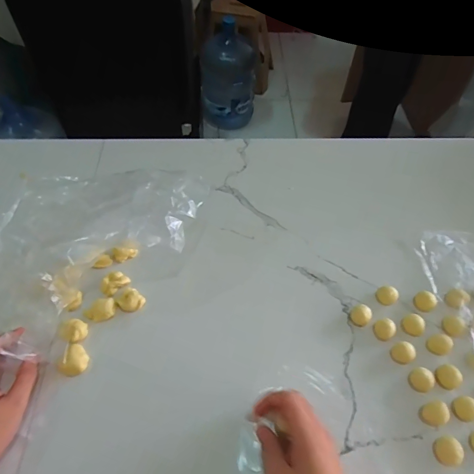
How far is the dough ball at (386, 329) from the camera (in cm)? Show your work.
Edge pixels: (373, 329), (396, 329)
Real size ~ 2.9 cm
Apparent size = 396 - 373 = 23 px
Focal length ~ 370 px
Depth = focal length * real size / apparent size = 370 * 2.9 / 23 = 46.7 cm
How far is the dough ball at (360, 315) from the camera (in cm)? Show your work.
Edge pixels: (349, 315), (372, 315)
Real size ~ 2.9 cm
Apparent size = 372 - 349 = 23 px
Depth = focal length * real size / apparent size = 370 * 2.9 / 23 = 46.7 cm
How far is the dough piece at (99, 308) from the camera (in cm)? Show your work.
Edge pixels: (84, 312), (115, 311)
Real size ~ 3.9 cm
Apparent size = sqrt((115 - 84)**2 + (312 - 311)**2) = 31 px
Depth = focal length * real size / apparent size = 370 * 3.9 / 31 = 46.5 cm
